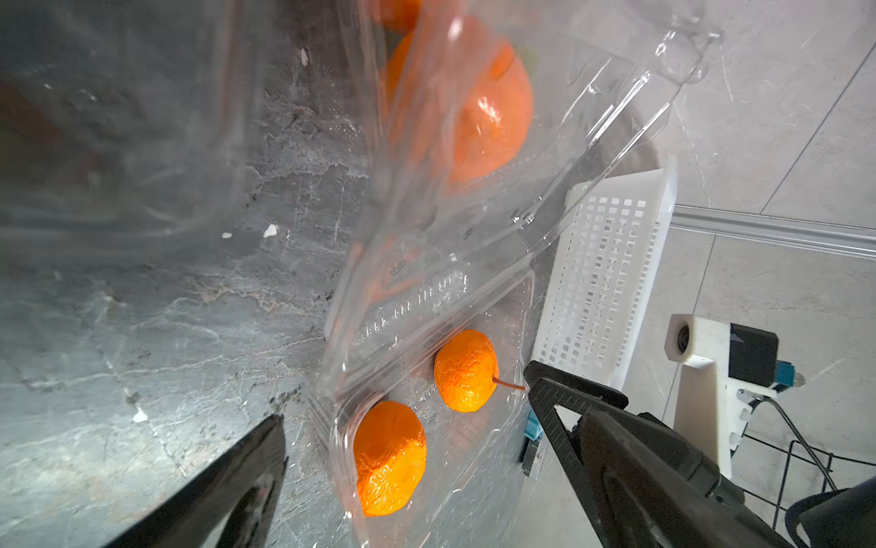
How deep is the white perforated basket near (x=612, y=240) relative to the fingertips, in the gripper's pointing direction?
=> Estimated 26.3 cm.
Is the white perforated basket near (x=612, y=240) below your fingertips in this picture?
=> No.
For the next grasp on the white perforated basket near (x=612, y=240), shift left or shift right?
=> Easy: right.
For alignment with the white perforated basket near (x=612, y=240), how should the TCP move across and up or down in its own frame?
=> The gripper should go 20.3 cm right and 5.1 cm down.
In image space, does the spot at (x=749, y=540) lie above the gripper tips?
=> No.
